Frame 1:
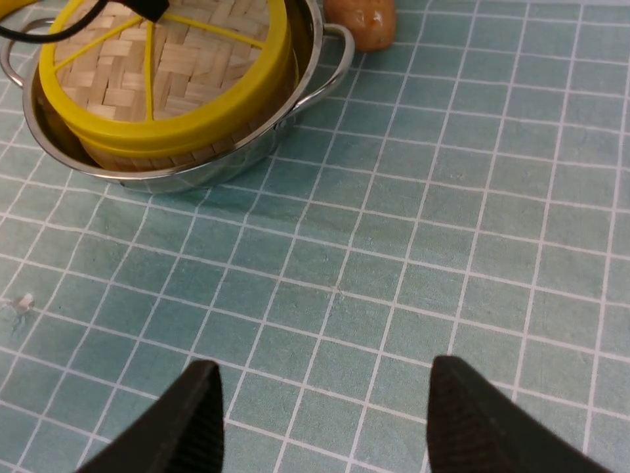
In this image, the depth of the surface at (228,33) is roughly 50.7cm.
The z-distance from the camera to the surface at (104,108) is 50.3cm.
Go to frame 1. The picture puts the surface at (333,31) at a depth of 52.2cm.
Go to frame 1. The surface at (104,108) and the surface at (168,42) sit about 7.8cm from each other.
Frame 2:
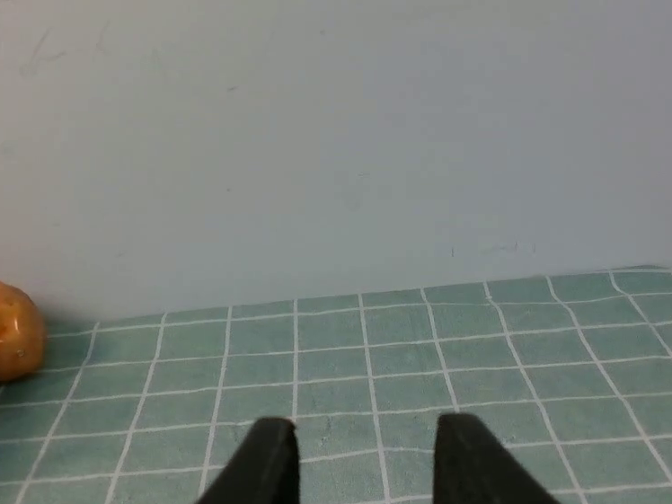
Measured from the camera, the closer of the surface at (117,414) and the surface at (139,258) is the surface at (117,414).
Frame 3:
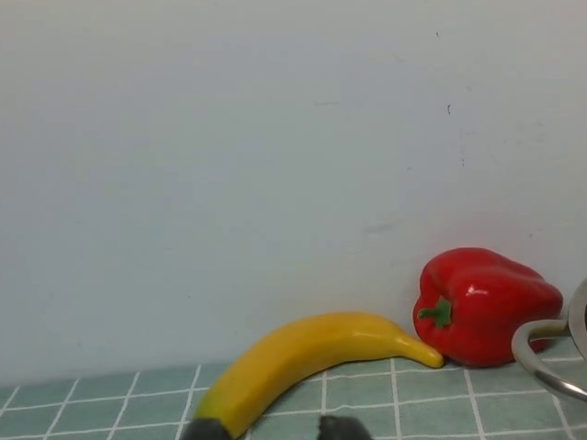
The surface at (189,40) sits 52.4cm from the camera.
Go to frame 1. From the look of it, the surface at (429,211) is 49.6cm from the camera.
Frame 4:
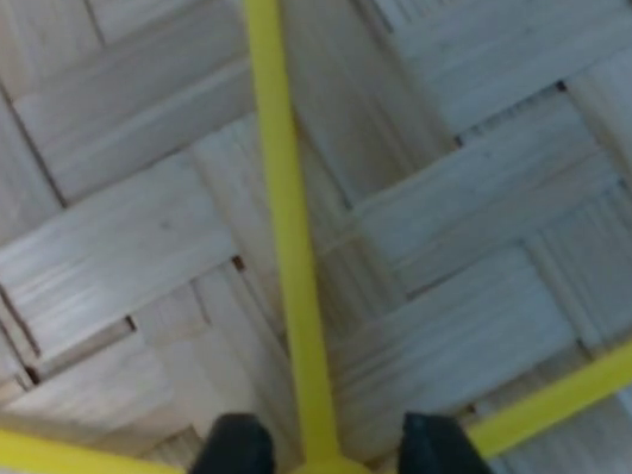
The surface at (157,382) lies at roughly 12.8cm from the camera.
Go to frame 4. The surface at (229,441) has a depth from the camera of 10.8cm.
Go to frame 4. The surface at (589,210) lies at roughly 12.9cm from the camera.
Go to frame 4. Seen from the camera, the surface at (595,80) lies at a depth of 12.7cm.
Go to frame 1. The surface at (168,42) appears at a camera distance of 50.8cm.
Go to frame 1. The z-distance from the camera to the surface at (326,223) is 50.9cm.
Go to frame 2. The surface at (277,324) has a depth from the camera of 57.3cm.
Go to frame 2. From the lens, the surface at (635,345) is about 51.5cm away.
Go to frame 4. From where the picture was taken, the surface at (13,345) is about 12.7cm away.
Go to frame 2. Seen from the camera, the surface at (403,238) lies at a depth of 59.1cm.
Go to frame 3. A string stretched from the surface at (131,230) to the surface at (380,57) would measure 20.2cm.
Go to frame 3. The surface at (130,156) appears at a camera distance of 55.0cm.
